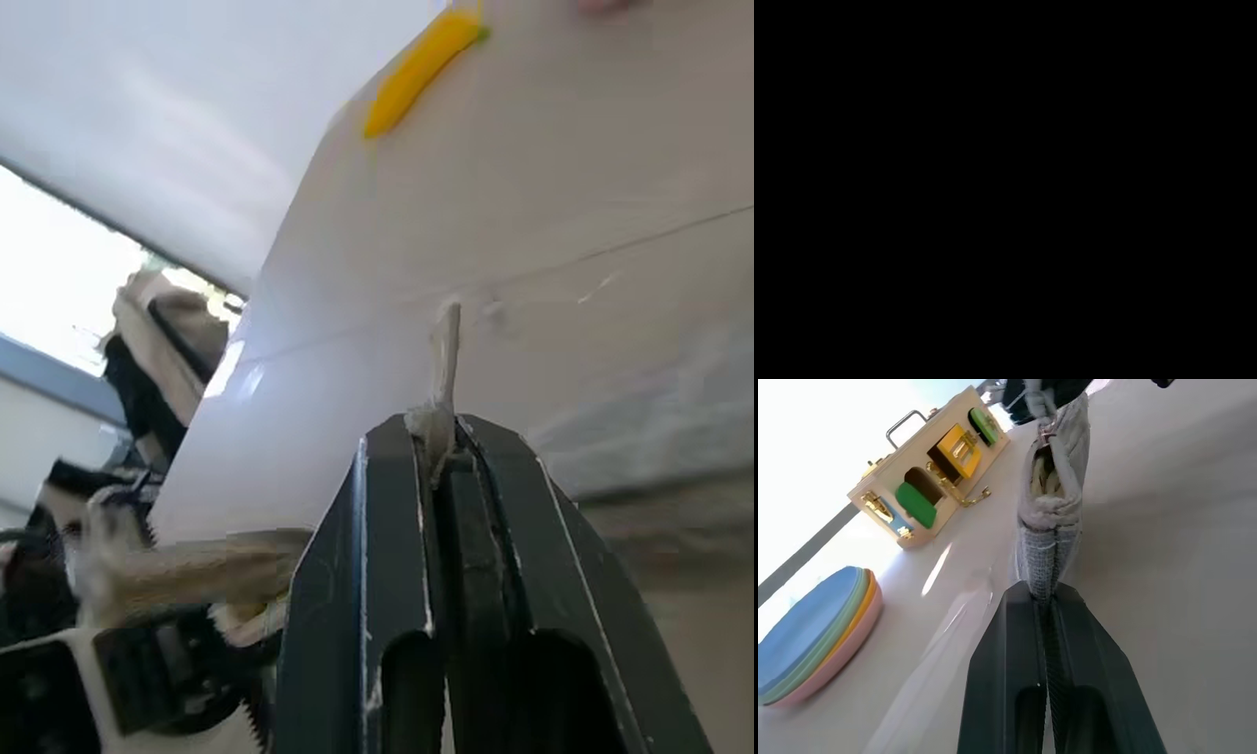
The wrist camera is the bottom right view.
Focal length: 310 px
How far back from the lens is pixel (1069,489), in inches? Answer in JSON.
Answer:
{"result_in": 2.9}
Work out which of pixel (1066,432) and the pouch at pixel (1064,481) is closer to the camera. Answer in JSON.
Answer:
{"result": "pouch at pixel (1064,481)"}
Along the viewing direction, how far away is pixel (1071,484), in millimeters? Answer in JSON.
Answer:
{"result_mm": 75}
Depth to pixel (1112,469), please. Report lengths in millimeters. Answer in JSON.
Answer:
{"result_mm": 278}
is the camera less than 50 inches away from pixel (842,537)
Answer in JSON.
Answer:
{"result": true}
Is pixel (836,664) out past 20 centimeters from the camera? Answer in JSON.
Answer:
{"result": true}
